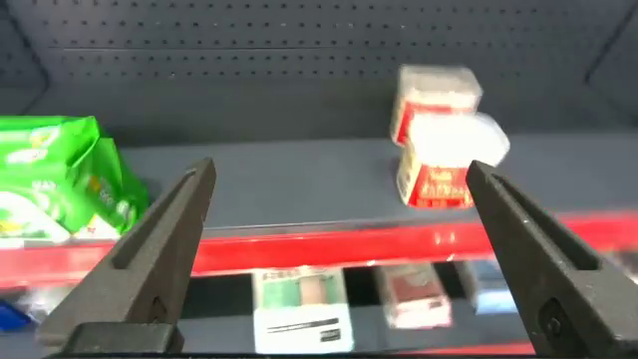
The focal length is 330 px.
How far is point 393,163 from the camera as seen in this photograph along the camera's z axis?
39.5cm

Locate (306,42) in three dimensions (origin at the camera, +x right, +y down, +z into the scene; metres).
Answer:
(-0.020, -0.208, 0.483)

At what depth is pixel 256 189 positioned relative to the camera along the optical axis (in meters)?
0.35

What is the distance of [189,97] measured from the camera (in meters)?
0.48

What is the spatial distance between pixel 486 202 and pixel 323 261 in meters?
0.23

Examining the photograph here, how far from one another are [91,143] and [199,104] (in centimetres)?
23.0

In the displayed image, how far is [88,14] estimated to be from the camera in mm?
432

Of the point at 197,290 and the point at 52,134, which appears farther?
the point at 197,290

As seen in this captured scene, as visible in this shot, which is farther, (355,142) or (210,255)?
(355,142)

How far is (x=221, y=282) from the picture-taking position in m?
0.70

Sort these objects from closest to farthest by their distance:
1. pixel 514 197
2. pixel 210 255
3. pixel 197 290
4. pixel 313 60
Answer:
pixel 514 197 → pixel 210 255 → pixel 313 60 → pixel 197 290

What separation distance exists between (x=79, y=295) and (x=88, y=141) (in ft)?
0.74

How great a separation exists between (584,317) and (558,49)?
0.62 metres

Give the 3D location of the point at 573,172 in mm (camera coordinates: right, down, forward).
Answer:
(296, -14, 383)

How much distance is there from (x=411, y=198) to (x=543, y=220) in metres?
0.24

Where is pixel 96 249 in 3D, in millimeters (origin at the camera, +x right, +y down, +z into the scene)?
(-205, 60, 300)

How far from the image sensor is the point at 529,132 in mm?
441

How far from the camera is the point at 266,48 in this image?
48.3 centimetres

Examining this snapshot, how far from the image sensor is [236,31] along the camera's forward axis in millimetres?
463

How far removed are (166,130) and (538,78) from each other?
0.59m

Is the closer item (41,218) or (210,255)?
(41,218)

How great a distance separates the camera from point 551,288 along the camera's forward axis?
0.09m

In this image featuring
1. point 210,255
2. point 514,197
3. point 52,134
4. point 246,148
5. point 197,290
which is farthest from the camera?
point 197,290
